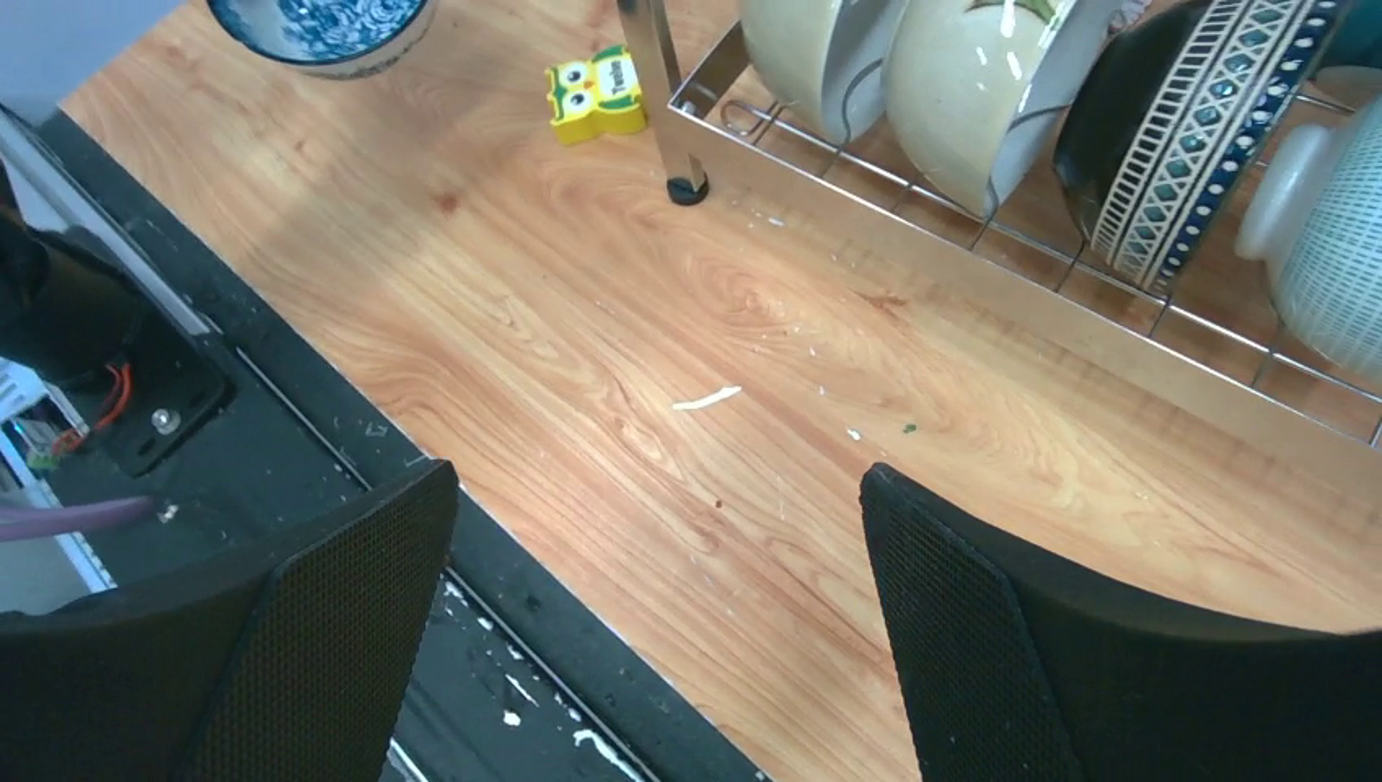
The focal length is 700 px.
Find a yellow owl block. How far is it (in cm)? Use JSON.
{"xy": [592, 85], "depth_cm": 41.2}
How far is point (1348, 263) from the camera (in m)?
0.21
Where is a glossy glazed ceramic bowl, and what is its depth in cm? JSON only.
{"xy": [818, 41], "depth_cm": 26.6}
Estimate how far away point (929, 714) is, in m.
0.11
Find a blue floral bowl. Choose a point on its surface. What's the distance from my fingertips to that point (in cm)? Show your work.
Where the fingertips would meet: at (656, 479), depth ≈ 14.9 cm
Blue floral bowl: at (338, 39), depth ≈ 36.0 cm
Ahead = object depth - fingertip depth = 36.0 - 14.9 = 21.1 cm
Right of the fingertips ≈ -17.4 cm
Down from the fingertips ≈ -20.0 cm
Straight-line distance = sqrt(ahead^2 + right^2 + down^2) = sqrt(21.1^2 + (-17.4)^2 + (-20.0)^2) = 33.9 cm
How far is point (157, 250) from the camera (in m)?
0.45
